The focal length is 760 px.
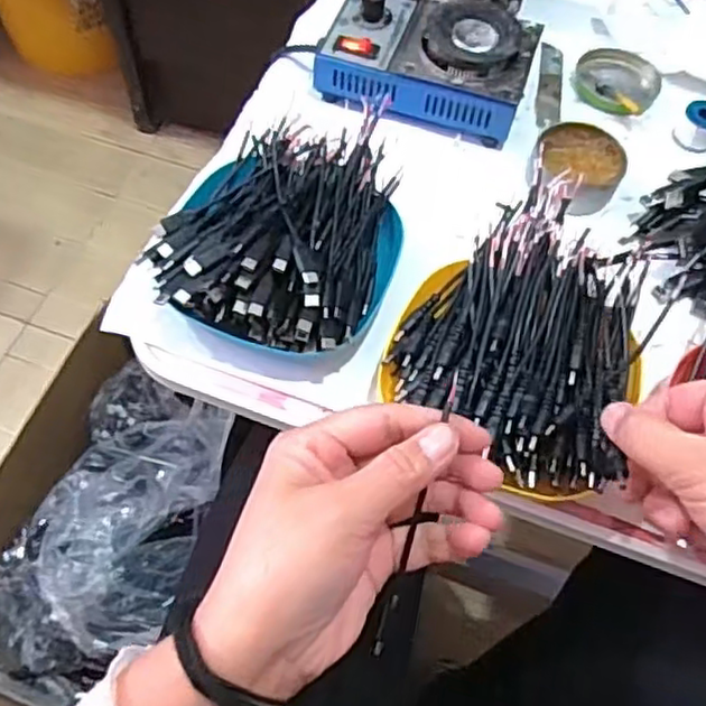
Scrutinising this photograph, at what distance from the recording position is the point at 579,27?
2.072 feet

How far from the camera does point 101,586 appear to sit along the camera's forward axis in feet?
1.838

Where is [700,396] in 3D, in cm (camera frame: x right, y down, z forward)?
(15.4, 1.9, 33.7)

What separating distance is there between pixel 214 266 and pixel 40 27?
1053mm

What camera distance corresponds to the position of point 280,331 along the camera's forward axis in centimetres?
42.0

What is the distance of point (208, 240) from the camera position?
0.437 meters

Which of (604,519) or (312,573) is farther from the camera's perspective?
(604,519)

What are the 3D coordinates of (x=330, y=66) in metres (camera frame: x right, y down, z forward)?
(-0.017, -0.208, 0.544)

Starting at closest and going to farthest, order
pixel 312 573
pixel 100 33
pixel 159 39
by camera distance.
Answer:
1. pixel 312 573
2. pixel 159 39
3. pixel 100 33

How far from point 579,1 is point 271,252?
1.317ft

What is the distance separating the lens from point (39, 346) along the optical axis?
1053 mm

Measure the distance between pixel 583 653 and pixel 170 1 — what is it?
3.116 feet

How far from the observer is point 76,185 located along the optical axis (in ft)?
3.841

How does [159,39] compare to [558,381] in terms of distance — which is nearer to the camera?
[558,381]

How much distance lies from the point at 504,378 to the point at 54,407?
526 mm

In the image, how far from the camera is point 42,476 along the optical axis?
0.758m

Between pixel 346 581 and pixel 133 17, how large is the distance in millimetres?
1004

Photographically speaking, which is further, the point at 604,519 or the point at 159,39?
the point at 159,39

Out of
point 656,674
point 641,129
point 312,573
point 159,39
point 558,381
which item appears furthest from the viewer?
point 159,39

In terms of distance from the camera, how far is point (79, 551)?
0.584 metres

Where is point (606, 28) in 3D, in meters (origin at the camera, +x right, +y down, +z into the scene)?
(0.210, -0.269, 0.622)

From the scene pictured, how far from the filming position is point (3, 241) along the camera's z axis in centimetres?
112.3

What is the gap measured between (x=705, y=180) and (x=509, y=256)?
0.543ft
